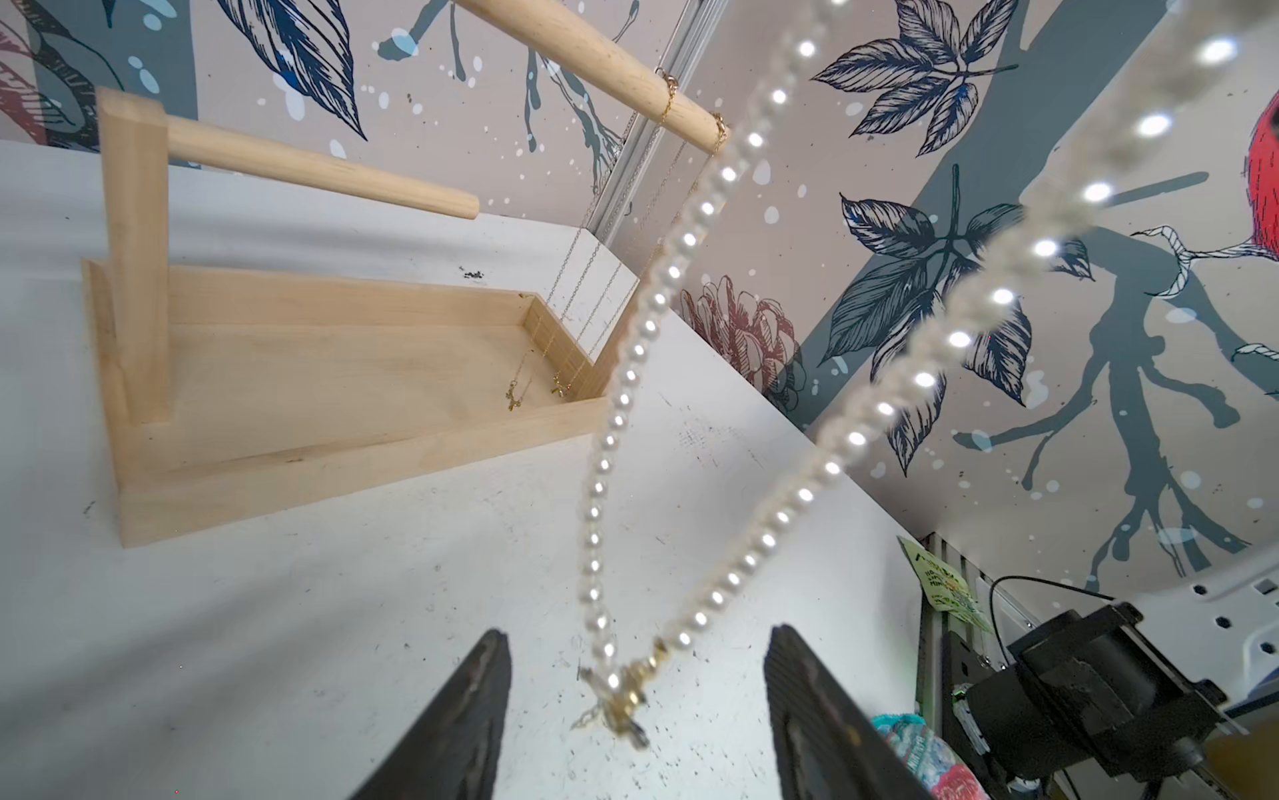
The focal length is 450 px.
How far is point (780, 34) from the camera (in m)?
0.637
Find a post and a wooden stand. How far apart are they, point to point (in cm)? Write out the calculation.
Post: pixel (130, 118), depth ≈ 15.6 cm
Wooden stand: pixel (290, 390), depth ≈ 28.4 cm
Offset in the image plane ≈ 9.8 cm
Depth offset = 28.4 − 15.6 = 12.8 cm
Distance = √(offset in the image plane² + depth offset²) = √(9.8² + 12.8²) = 16.1 cm
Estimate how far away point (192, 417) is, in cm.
24.2
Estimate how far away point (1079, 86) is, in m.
0.467
